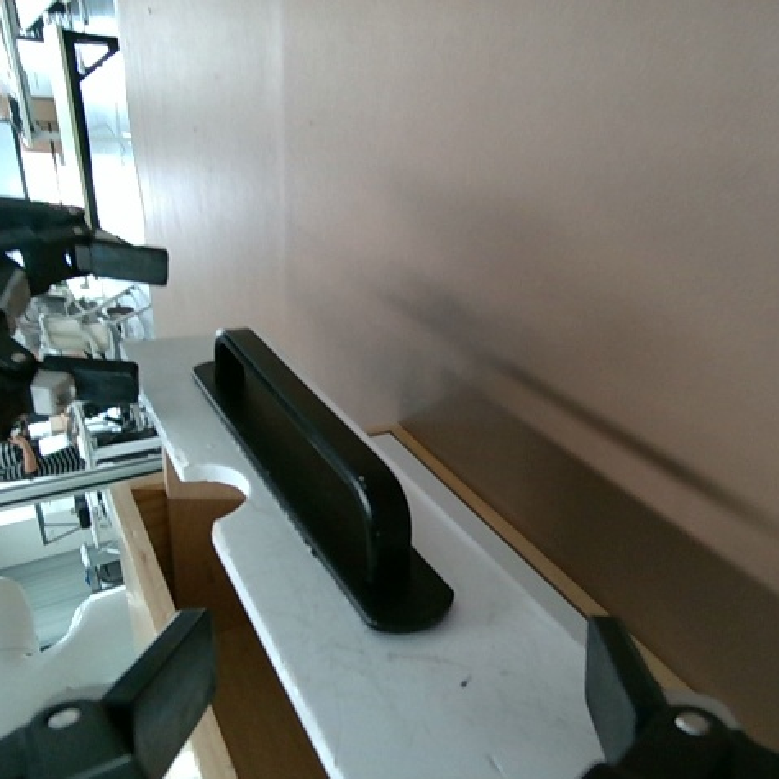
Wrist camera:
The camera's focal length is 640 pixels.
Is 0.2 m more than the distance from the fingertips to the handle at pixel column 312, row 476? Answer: Yes
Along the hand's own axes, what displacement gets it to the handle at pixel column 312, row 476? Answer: 0.039 m to the left; 0.021 m up; 0.078 m forward
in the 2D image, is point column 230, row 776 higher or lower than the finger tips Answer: Lower
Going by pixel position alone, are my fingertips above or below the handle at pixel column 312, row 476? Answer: Below
